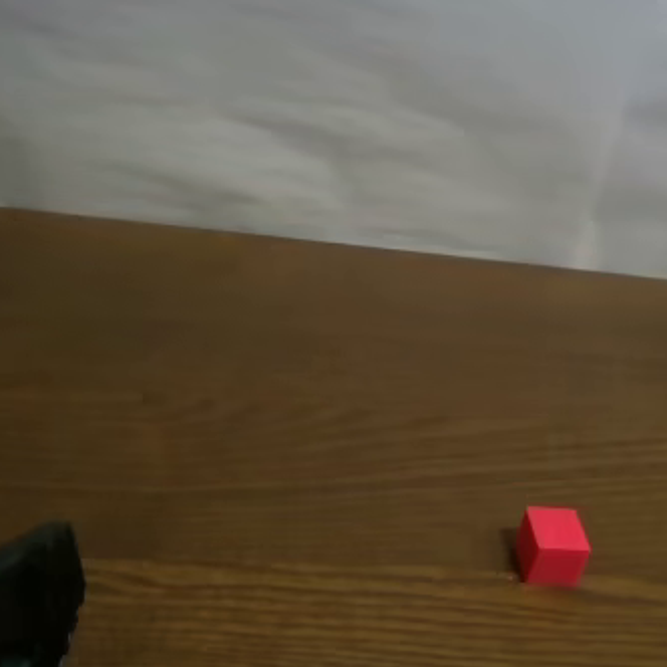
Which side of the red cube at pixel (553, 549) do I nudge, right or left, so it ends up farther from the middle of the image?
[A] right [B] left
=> B
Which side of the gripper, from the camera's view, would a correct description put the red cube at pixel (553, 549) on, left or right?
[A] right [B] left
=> A
